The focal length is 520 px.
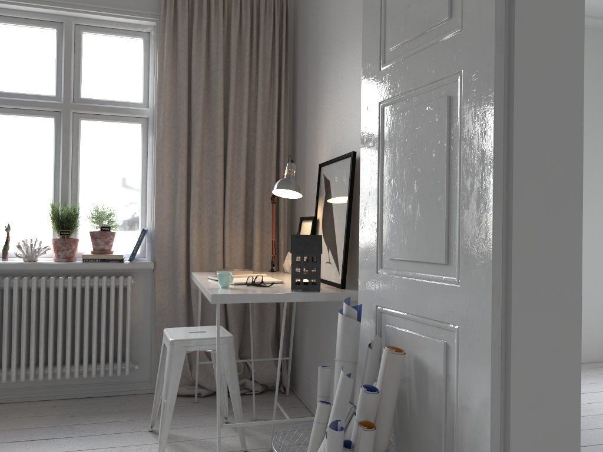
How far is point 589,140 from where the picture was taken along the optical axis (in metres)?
4.26

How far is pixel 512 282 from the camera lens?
136 centimetres

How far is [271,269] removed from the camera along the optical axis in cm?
323

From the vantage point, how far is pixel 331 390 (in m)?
2.69

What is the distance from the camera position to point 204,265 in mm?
3270

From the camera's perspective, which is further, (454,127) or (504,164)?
(454,127)

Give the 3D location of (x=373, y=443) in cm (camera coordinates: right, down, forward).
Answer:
(21, 64, 153)

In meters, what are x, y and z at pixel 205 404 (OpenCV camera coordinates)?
(-0.57, 1.06, 3.08)

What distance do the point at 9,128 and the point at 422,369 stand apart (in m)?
2.88

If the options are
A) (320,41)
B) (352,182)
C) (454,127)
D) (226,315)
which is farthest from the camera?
(226,315)

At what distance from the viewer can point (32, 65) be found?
3.24 meters

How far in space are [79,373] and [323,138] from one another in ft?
6.53

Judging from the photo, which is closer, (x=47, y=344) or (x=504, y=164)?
(x=504, y=164)

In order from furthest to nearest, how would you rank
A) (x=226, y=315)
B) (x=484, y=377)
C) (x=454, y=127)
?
(x=226, y=315) → (x=454, y=127) → (x=484, y=377)

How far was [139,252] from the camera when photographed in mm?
3383

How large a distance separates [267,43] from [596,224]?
3.01m

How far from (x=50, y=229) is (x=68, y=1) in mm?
1396

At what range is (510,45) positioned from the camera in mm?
1385

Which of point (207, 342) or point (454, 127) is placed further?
point (207, 342)

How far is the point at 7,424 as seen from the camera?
2.72 meters

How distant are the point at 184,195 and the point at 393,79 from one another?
5.96 feet

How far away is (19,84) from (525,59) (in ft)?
9.84

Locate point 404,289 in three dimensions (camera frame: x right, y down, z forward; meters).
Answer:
(0.33, 0.21, 1.69)
